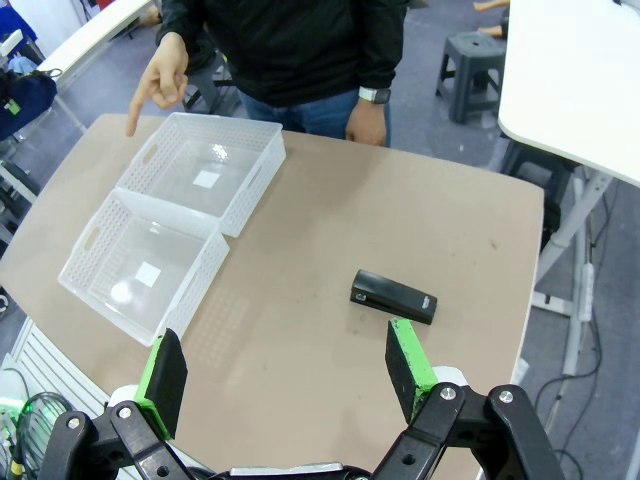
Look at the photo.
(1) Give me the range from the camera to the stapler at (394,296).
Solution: 45.4 cm
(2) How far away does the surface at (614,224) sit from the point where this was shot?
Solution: 135.6 cm
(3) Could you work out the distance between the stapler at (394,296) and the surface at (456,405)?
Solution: 36.6 cm
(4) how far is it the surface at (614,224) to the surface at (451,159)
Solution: 91.3 cm
